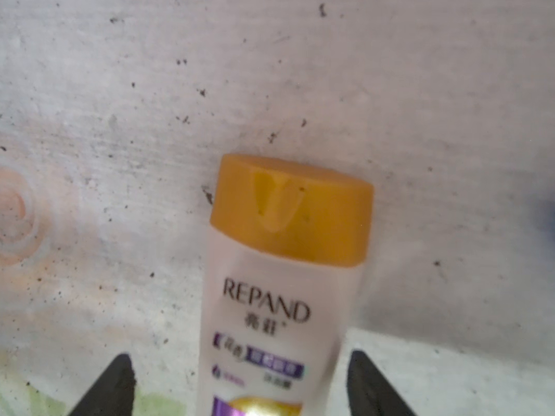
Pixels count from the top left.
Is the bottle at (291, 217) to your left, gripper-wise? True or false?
false

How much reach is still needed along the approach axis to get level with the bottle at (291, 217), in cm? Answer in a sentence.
For the fingertips to be even with the bottle at (291, 217), the arm must advance 1.2 centimeters.

